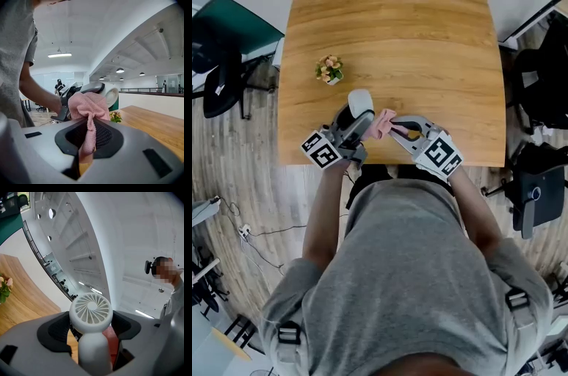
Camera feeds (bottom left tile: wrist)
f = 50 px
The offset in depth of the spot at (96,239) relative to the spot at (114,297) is -1.58 m.
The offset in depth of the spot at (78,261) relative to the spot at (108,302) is 4.86 m.
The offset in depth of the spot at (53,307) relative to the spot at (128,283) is -1.94 m.
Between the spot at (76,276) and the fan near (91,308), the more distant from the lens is the spot at (76,276).
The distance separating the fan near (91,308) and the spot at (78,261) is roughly 5.53 m.
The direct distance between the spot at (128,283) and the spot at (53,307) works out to 3.18 m.
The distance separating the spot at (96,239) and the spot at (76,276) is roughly 6.12 m.
